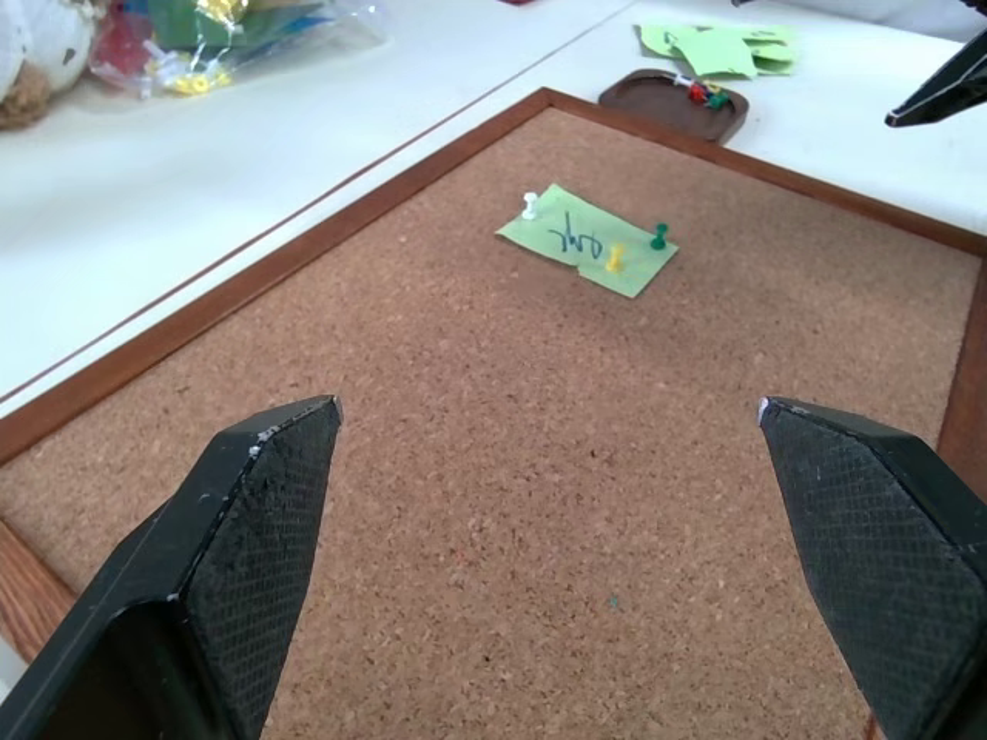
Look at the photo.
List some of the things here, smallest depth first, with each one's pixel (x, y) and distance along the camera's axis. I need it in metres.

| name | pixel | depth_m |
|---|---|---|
| cork board | [555, 509] | 0.203 |
| yellow push pin | [614, 264] | 0.291 |
| green paper note | [568, 230] | 0.308 |
| white plush toy | [45, 45] | 0.314 |
| clear plastic bag | [147, 48] | 0.372 |
| brown wooden tray | [653, 94] | 0.411 |
| green paper note | [711, 51] | 0.471 |
| green paper note | [765, 67] | 0.472 |
| green paper note | [773, 51] | 0.480 |
| green paper note | [660, 40] | 0.490 |
| green paper note | [779, 34] | 0.506 |

